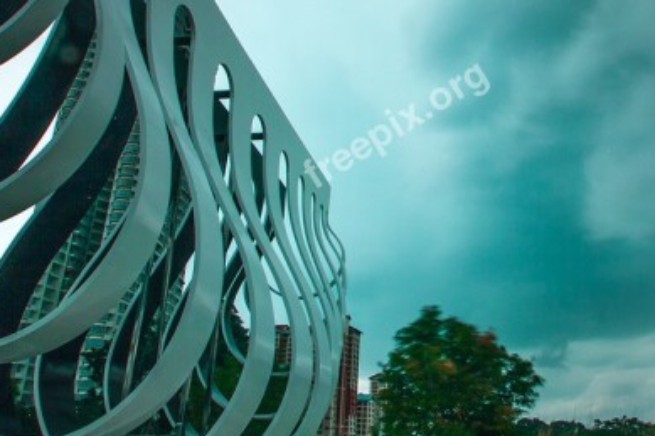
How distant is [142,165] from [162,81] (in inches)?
66.8

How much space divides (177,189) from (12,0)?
3.22 meters

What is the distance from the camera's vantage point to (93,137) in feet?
22.8

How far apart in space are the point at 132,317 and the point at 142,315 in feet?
4.75

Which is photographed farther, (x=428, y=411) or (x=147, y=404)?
(x=428, y=411)

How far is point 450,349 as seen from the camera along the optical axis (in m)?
13.3

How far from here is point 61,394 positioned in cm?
891

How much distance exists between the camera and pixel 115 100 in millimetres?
7040

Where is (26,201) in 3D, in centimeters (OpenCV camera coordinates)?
(-290, -19, 690)

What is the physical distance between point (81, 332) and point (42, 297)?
326cm

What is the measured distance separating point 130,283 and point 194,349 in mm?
1170

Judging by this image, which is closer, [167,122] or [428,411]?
[167,122]

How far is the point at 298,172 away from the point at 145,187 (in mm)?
6899

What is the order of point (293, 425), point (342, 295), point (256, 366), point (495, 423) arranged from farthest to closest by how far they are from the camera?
point (342, 295) → point (495, 423) → point (293, 425) → point (256, 366)

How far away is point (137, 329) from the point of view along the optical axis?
30.1 ft

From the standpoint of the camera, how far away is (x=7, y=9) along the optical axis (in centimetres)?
794

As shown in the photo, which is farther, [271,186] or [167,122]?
[271,186]

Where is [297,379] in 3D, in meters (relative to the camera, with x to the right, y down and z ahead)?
(-0.40, 2.58, 10.64)

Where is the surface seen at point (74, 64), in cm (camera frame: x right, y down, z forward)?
(-296, -187, 821)

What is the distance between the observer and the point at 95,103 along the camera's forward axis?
6841mm

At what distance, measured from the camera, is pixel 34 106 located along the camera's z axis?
7848 millimetres

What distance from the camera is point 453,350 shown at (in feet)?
43.7

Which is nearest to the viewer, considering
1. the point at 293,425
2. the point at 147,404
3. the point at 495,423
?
the point at 147,404
